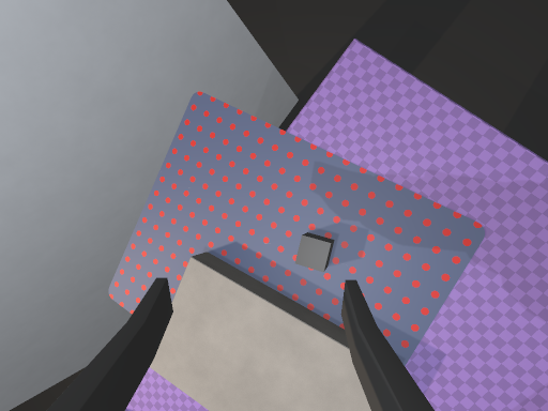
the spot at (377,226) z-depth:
35.5 centimeters.
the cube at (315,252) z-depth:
34.3 centimeters.
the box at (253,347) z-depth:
35.6 centimeters.
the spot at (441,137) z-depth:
33.6 centimeters.
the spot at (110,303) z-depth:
118.4 centimeters.
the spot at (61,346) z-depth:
110.3 centimeters.
